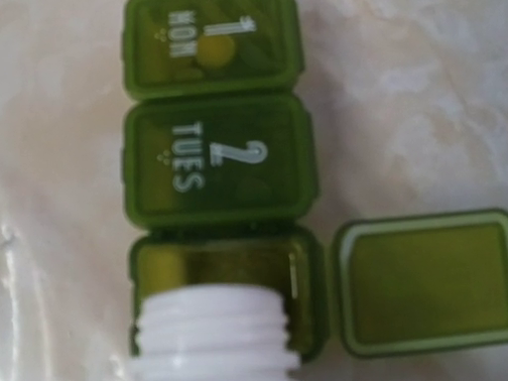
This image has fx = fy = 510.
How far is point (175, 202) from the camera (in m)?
0.11
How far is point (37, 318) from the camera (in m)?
0.13
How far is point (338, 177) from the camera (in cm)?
12.9
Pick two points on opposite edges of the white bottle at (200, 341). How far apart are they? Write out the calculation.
Actual size: about 2.5 cm
Opposite edges: (137, 341), (286, 341)
Apparent size = 286 - 137 = 149 px
